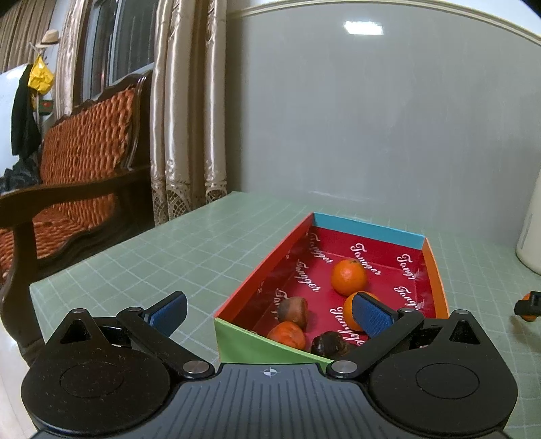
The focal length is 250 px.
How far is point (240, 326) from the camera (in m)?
0.193
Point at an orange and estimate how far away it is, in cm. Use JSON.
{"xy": [348, 278], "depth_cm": 25.2}
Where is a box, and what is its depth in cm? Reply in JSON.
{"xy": [399, 262], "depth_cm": 31.4}
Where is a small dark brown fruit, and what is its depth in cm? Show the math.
Location: (293, 308)
Edges: (277, 312), (307, 314)
Size in the image = √((307 - 277)² + (314 - 312)²) = 30 px
True size ≈ 2.6 cm
Distance = focal length · true size / size in the image = 250 · 2.6 / 30 = 21.7 cm
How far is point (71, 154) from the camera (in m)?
0.907
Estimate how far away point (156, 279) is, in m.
0.282
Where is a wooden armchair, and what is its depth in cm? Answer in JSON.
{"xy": [96, 211], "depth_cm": 74.5}
